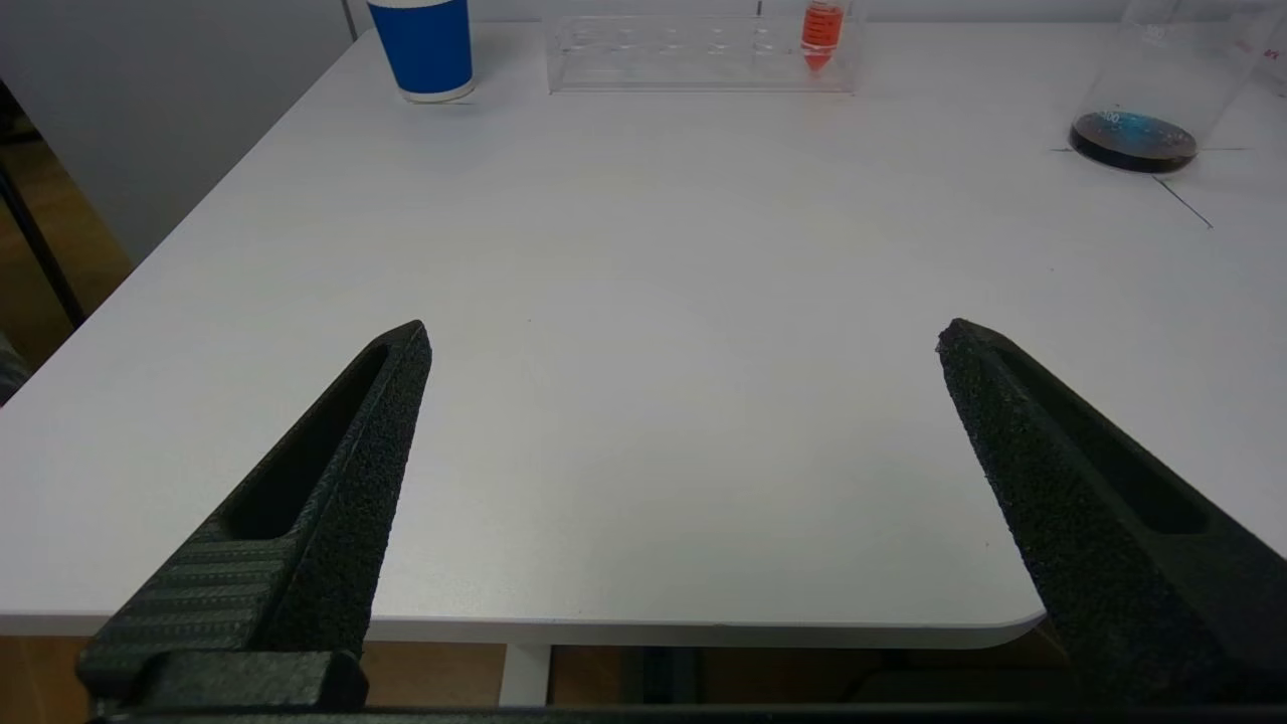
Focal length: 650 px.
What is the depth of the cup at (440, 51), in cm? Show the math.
Physical size: about 6.4 cm
Opposite edges: (384, 51), (472, 51)
Size in the image = 472 - 384 = 88 px
Distance from the camera = focal length * physical size / size in the image = 650 * 6.4 / 88 = 47.3 cm
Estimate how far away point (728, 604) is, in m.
0.214
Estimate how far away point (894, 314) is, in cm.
32.0
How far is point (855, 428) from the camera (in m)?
0.268
